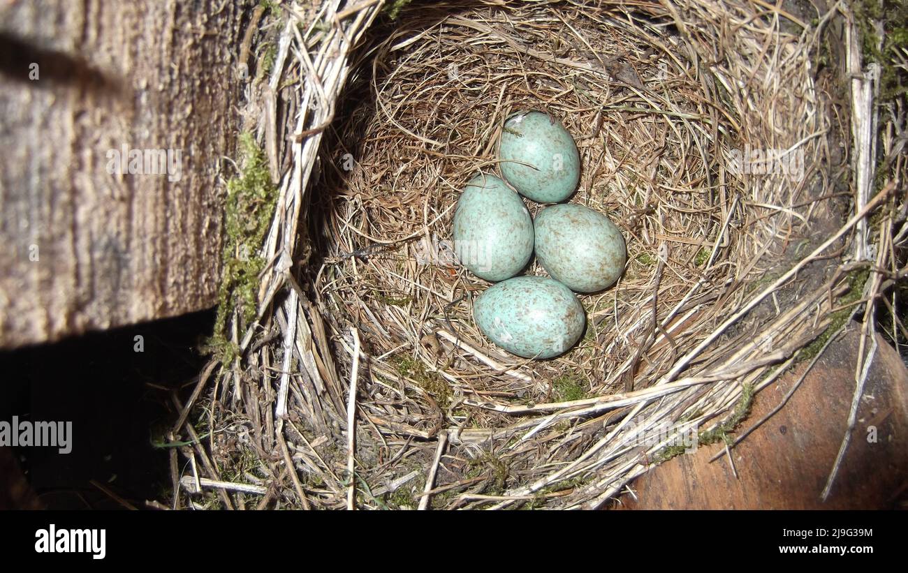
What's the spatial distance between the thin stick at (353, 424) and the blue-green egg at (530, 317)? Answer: 2.1in
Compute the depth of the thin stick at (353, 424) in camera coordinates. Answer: 5.6in
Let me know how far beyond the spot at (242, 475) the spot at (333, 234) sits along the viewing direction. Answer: 0.9in
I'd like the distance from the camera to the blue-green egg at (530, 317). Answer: 6.4in
